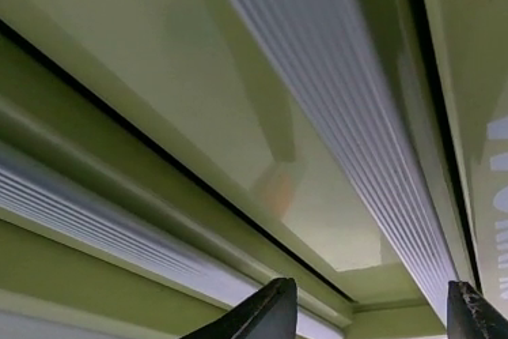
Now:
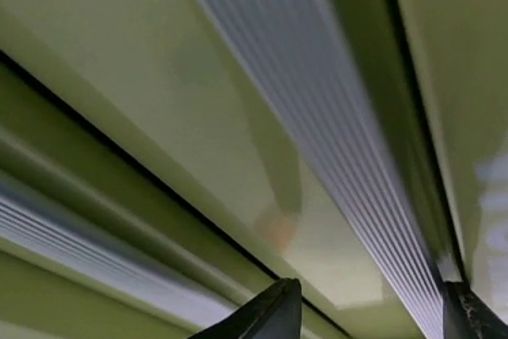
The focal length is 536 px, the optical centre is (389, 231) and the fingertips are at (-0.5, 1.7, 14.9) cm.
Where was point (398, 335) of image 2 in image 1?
[399, 298]
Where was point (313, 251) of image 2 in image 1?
[313, 215]
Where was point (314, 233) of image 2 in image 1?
[314, 196]
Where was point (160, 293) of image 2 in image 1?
[160, 260]
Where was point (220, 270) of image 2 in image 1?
[220, 235]
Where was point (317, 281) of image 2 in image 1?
[317, 245]
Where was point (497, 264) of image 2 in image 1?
[504, 226]
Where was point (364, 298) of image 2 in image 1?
[365, 261]
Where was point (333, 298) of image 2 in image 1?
[333, 262]
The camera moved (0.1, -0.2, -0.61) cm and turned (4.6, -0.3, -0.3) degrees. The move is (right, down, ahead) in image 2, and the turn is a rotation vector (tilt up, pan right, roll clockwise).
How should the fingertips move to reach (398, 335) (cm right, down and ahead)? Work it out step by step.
Same point in image 1: (399, 298)
Lens distortion: small
With the camera's turn undone = (399, 298) rotated by (-4.6, 0.3, 0.3) degrees = (401, 342)
Parallax in y = 342 − 335 = 7 px, too small to triangulate
Depth by eye ≈ 24.9 cm
Right of the camera = (x − centre x) × depth / focal length = (398 − 389) × 24.9 / 536 = 0.4 cm
Down from the camera = (y − centre y) × depth / focal length = (335 − 231) × 24.9 / 536 = 4.8 cm
Offset = (right, down, depth) − fingertips = (0.4, 4.8, 24.9) − (-0.5, 1.7, 14.9) = (0.9, 3.1, 10.0) cm
Between the fingers? no
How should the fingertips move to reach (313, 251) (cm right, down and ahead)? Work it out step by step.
Same point in image 1: (313, 215)
Lens distortion: small
With the camera's turn undone = (313, 215) rotated by (-4.6, 0.3, 0.3) degrees = (316, 258)
Parallax in y = 258 − 251 = 7 px, too small to triangulate
Depth by eye ≈ 15.4 cm
Right of the camera = (x − centre x) × depth / focal length = (313 − 389) × 15.4 / 536 = -2.2 cm
Down from the camera = (y − centre y) × depth / focal length = (251 − 231) × 15.4 / 536 = 0.6 cm
Offset = (right, down, depth) − fingertips = (-2.2, 0.6, 15.4) − (-0.5, 1.7, 14.9) = (-1.7, -1.1, 0.5) cm
Between the fingers? maybe
